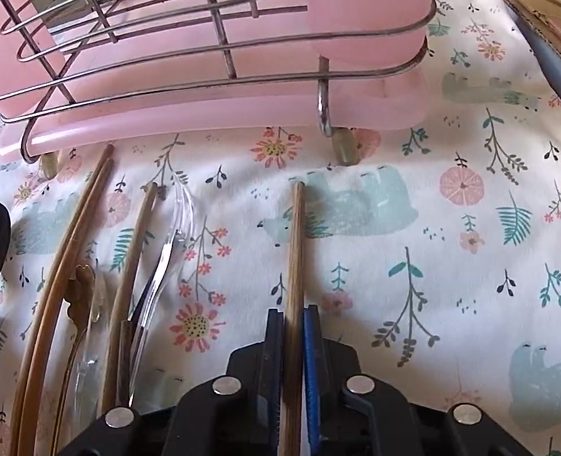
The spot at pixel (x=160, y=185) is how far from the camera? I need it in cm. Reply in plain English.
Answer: In this image, the depth of the spot at pixel (x=160, y=185) is roughly 16.6 centimetres.
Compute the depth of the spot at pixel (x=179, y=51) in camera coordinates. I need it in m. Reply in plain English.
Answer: The distance between the lens and the spot at pixel (x=179, y=51) is 0.128 metres.
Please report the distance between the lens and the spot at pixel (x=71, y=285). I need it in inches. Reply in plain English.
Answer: In this image, the depth of the spot at pixel (x=71, y=285) is roughly 5.6 inches.
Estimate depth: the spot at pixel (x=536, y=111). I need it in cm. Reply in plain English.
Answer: Seen from the camera, the spot at pixel (x=536, y=111) lies at a depth of 15.2 centimetres.
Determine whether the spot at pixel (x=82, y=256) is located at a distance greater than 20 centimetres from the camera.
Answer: No
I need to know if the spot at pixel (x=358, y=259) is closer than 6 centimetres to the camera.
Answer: No
